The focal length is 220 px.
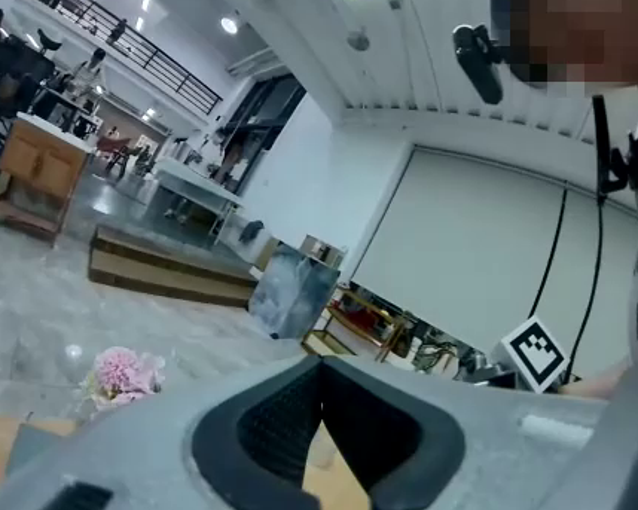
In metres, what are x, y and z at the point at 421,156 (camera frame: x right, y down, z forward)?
(1.249, -1.186, 2.438)

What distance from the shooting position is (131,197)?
2686 millimetres

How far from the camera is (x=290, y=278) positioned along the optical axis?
2010mm

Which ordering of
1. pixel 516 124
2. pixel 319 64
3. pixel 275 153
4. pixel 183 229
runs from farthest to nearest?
pixel 275 153 > pixel 183 229 > pixel 319 64 > pixel 516 124

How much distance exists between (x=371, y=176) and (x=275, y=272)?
5.106 feet

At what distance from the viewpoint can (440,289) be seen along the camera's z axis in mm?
2024

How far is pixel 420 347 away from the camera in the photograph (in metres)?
1.856

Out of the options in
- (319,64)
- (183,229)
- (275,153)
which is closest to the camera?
(319,64)

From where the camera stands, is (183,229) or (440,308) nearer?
(440,308)

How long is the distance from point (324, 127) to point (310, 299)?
2.626 m

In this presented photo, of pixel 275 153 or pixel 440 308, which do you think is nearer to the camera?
pixel 440 308

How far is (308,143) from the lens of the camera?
3.247 metres

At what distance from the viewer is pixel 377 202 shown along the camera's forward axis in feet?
7.844

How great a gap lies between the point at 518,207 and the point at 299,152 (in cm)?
298.2

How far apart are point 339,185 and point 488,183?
1713 millimetres

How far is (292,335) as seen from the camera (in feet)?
6.873

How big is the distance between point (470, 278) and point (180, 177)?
3.396 m

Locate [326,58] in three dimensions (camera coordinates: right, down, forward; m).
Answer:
(0.085, -2.308, 2.103)

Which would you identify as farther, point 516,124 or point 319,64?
point 319,64

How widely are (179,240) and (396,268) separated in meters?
2.379

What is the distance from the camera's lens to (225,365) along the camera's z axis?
4.233 ft

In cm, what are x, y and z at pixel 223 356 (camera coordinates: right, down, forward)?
(-62.5, 67.2, 135.8)

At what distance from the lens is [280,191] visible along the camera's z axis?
10.790 feet
